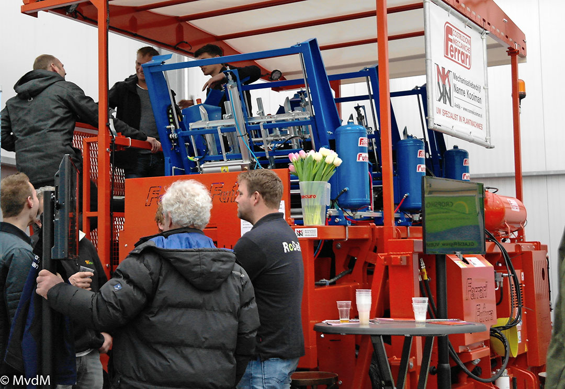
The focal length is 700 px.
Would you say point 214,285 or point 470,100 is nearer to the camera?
point 214,285

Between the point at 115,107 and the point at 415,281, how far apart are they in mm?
3410

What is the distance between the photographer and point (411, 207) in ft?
20.6

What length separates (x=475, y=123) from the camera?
630 cm

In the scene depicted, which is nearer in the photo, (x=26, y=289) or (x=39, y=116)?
(x=26, y=289)

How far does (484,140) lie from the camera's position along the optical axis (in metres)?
6.44

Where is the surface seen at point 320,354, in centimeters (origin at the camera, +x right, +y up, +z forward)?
(26, -110, 481)

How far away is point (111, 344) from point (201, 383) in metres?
1.07

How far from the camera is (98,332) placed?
360 centimetres

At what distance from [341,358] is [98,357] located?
1.77 meters

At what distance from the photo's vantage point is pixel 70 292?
3225 mm

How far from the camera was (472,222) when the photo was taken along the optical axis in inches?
187

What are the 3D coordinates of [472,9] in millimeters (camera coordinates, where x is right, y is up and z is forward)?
(1758, 1712, 6453)

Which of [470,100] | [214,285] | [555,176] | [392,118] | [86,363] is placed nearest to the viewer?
[214,285]

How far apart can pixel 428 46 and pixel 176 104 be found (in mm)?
2168

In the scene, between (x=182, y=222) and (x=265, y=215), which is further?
(x=265, y=215)

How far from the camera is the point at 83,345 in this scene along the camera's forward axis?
3666 mm

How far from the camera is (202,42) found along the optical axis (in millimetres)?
8297

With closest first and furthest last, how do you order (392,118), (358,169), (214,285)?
(214,285) < (358,169) < (392,118)

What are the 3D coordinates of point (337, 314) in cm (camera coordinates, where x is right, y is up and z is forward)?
(37, -82, 479)

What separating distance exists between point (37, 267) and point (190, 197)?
0.84 metres

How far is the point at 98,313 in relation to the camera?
3.11 metres

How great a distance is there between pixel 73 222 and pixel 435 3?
11.8 feet
